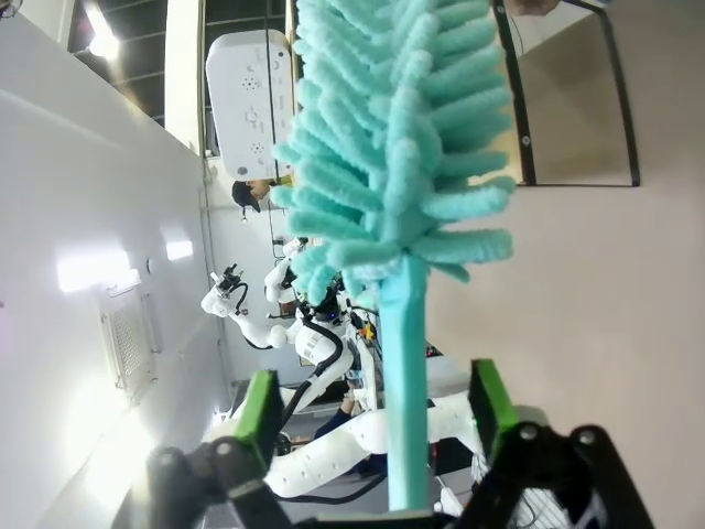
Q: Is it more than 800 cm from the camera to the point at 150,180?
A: nope
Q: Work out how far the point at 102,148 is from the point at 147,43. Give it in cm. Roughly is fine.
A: 350 cm
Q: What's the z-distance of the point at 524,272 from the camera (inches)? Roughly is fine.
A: 23 in
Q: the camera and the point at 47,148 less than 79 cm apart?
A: nope
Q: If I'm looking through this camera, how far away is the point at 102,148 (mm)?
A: 2567 mm
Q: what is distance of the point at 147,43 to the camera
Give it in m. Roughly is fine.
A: 4.72 m
